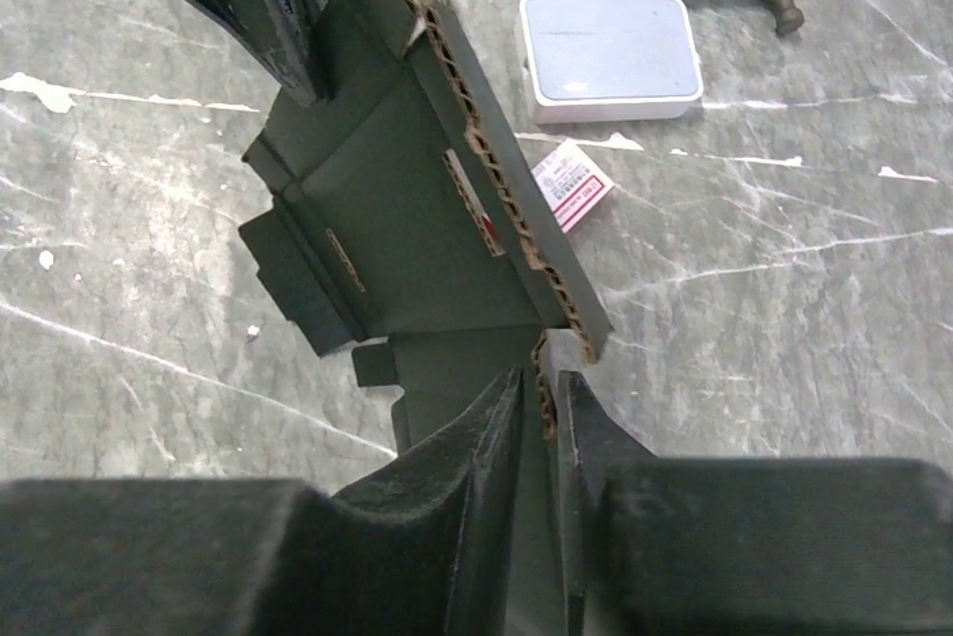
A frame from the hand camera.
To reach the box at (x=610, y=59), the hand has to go right.
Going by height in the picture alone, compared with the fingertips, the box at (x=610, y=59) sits higher.
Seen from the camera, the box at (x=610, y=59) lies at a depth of 0.338 m.
